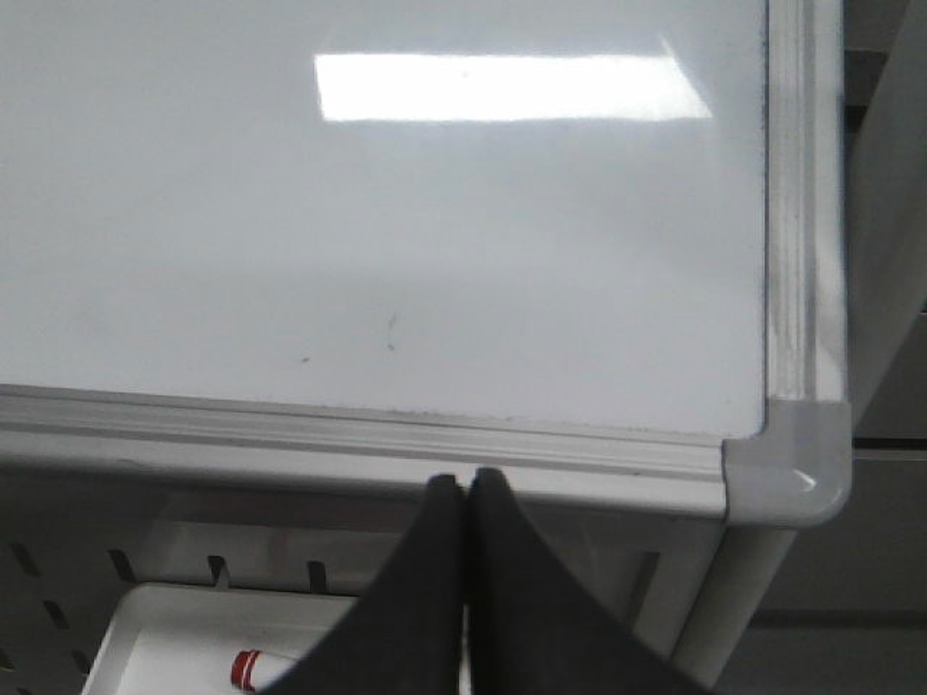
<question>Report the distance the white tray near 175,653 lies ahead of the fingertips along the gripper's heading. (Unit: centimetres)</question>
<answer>13.2</answer>
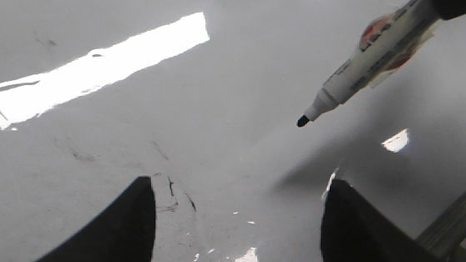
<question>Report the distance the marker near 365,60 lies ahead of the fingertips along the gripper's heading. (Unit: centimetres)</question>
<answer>10.0</answer>
